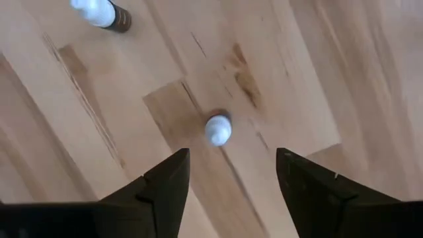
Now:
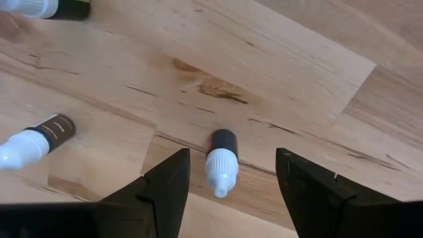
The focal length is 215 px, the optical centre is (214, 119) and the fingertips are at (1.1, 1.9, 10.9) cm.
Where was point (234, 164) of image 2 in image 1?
[228, 134]
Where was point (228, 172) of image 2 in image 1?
[224, 134]
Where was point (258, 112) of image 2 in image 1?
[257, 117]
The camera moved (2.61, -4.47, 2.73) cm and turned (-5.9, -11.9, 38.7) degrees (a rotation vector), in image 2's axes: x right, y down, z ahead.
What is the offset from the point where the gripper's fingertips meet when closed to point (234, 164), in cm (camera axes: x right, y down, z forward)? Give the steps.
In image 1: (228, 134)
Lens distortion: small
With the camera's turn undone = (228, 134) rotated by (5.9, 11.9, -38.7) degrees = (270, 86)
Parallax in y = 86 - 164 = -78 px
Pixels from centre = 86 - 119 = -33 px
Depth = (focal length * move down - pixels from centre * move ahead) / parallax = (215 * (-4.47) - (-33) * 2.73) / (-78) = (-961.05 - (-90.09)) / (-78) = -870.96 / (-78) = 11.2 cm
Right of the camera = (x - centre x) * depth / focal length = (234 - 214) * 11.2 / 215 = 1.0 cm
Down from the camera = (y - centre y) * depth / focal length = (164 - 119) * 11.2 / 215 = 2.3 cm
Offset = (right, down, depth) - fingertips = (1.0, 2.3, 11.2) - (1.1, 1.9, 10.9) = (-0.1, 0.4, 0.3) cm
Between the fingers? yes
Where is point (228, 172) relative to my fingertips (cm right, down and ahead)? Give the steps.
In image 1: (224, 134)
Lens distortion: small
With the camera's turn undone = (224, 134) rotated by (5.9, 11.9, -38.7) degrees = (267, 89)
Parallax in y = 89 - 172 = -83 px
Pixels from centre = 89 - 119 = -30 px
Depth = (focal length * move down - pixels from centre * move ahead) / parallax = (215 * (-4.47) - (-30) * 2.73) / (-83) = (-961.05 - (-81.9)) / (-83) = -879.15 / (-83) = 10.6 cm
Right of the camera = (x - centre x) * depth / focal length = (228 - 214) * 10.6 / 215 = 0.7 cm
Down from the camera = (y - centre y) * depth / focal length = (172 - 119) * 10.6 / 215 = 2.6 cm
Offset = (right, down, depth) - fingertips = (0.7, 2.6, 10.6) - (1.1, 1.9, 10.9) = (-0.4, 0.7, -0.3) cm
Between the fingers? yes
